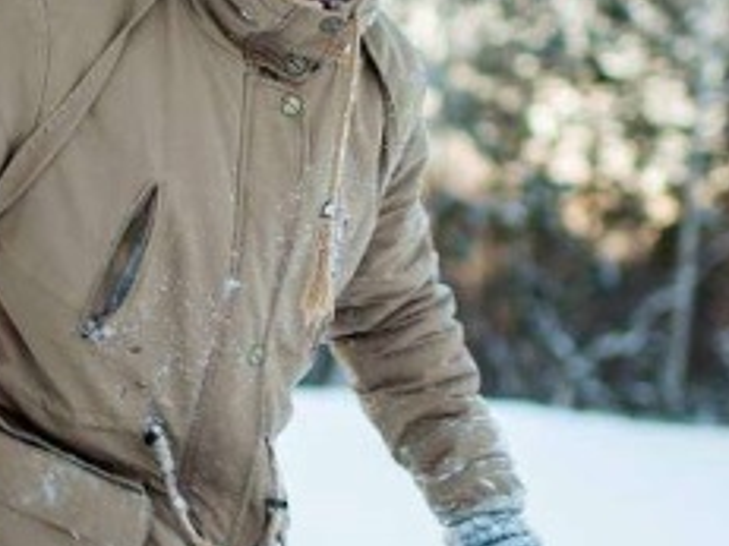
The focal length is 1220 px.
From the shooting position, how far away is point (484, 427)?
96.9 inches

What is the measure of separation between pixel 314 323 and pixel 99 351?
43cm

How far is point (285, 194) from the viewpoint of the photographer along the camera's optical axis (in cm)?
199

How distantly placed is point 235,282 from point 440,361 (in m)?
0.68

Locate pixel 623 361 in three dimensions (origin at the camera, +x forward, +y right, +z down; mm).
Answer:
(23175, 4874, 1663)

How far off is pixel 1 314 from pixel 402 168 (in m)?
0.89

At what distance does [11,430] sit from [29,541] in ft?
0.54

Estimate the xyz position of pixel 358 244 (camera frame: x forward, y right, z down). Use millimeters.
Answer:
(2257, -12, -53)

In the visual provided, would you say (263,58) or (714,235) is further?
(714,235)

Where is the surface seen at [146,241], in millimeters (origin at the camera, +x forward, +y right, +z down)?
(1816, -325, -47)

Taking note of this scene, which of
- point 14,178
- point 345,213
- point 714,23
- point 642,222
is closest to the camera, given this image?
point 14,178

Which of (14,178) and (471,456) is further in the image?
(471,456)

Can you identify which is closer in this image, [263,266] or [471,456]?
[263,266]

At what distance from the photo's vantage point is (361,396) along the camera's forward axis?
101 inches

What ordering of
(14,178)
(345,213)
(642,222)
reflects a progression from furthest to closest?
1. (642,222)
2. (345,213)
3. (14,178)

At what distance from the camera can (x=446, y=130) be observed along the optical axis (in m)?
18.2

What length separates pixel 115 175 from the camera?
1.81 metres

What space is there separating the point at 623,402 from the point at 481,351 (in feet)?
9.14

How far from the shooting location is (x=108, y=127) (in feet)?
5.95

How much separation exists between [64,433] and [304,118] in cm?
63

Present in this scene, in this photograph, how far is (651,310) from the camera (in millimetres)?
22103

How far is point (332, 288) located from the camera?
2.13 m

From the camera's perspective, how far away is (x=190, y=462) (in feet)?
6.44
